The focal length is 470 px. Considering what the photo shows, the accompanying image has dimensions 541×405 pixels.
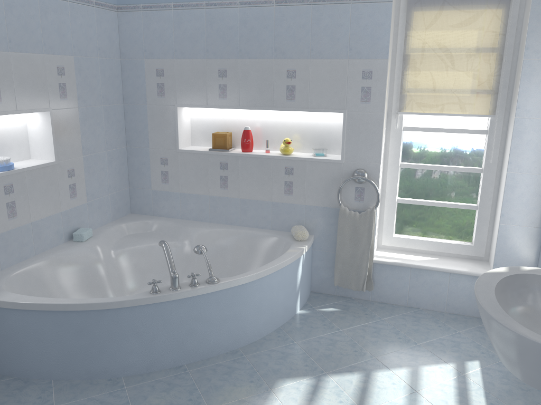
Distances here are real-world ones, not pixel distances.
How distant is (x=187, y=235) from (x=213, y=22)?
5.02 ft

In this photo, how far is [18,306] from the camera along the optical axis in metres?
2.34

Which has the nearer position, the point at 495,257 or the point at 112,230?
the point at 495,257

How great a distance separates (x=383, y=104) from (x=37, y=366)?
251 centimetres

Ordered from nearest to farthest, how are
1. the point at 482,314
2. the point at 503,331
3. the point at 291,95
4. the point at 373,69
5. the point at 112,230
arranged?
the point at 503,331
the point at 482,314
the point at 373,69
the point at 291,95
the point at 112,230

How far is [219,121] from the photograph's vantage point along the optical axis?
362 cm

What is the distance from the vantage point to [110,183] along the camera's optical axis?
3.57 meters

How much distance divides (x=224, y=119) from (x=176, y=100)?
1.26ft

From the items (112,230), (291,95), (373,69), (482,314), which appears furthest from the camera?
(112,230)

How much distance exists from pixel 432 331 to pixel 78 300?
211cm

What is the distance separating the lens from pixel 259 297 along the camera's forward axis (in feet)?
9.15

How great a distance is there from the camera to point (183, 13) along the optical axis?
10.8 ft

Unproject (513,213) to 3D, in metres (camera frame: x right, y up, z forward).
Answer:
(1.51, -0.07, 2.92)

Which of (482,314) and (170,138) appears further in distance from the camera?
(170,138)

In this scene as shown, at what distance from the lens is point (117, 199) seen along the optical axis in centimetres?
367

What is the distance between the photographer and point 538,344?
130cm

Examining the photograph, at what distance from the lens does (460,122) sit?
308 cm

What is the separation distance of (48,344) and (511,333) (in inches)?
84.1

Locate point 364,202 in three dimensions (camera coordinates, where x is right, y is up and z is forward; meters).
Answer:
(0.64, 0.00, 3.21)

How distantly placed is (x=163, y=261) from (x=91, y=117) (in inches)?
45.2

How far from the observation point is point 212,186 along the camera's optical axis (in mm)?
3561

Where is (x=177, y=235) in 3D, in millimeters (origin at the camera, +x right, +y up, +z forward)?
(-704, -249, 3539)

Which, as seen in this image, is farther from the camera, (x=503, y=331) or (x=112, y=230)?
(x=112, y=230)
